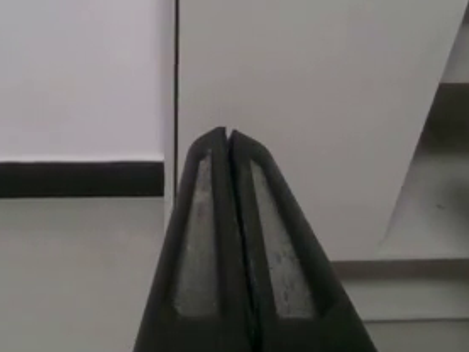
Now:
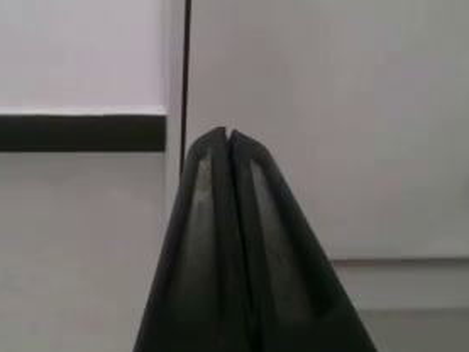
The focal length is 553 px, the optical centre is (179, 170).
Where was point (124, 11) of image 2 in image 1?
[128, 70]
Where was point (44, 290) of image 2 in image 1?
[56, 307]
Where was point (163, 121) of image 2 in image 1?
[161, 167]
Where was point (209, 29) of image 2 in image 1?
[193, 41]
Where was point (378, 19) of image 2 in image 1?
[312, 34]
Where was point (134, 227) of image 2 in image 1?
[135, 256]
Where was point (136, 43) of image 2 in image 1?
[137, 97]
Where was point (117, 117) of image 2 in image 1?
[121, 164]
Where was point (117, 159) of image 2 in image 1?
[120, 203]
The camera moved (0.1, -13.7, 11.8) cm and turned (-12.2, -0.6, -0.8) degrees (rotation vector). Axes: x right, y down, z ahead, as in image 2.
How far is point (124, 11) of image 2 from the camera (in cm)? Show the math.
Same point in image 1: (128, 70)
Lens distortion: small
Without the rotation = (128, 70) rotated by (12.2, 0.6, 0.8) degrees = (133, -59)
Disparity in y = -59 − 11 = -70 px
Pixels from centre = -59 − 170 = -229 px
Depth = (focal length × move down − pixels from centre × move ahead) ÷ disparity = (553 × (-13.7) − (-229) × 11.8) ÷ (-70) = (-7576.1 − (-2702.2)) ÷ (-70) = -4873.9 ÷ (-70) = 69.6 cm
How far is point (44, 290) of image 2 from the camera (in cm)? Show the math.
Same point in image 1: (56, 307)
Lens distortion: small
Without the rotation = (56, 307) rotated by (12.2, 0.6, 0.8) degrees = (64, 185)
Disparity in y = 185 − 290 = -105 px
Pixels from centre = 185 − 170 = 15 px
Depth = (focal length × move down − pixels from centre × move ahead) ÷ disparity = (553 × (-13.7) − 15 × 11.8) ÷ (-105) = (-7576.1 − 177) ÷ (-105) = -7753.1 ÷ (-105) = 73.8 cm
